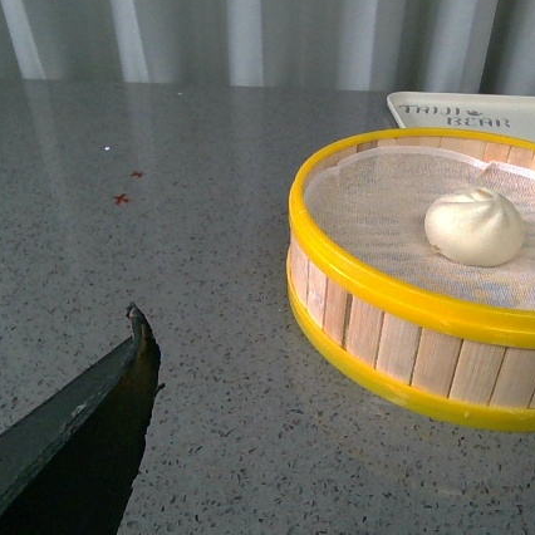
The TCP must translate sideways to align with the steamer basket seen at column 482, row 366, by 2.4 inches to the right.
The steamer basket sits 8.3 inches from the camera.
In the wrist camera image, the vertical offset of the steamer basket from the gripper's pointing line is 3.2 inches down.
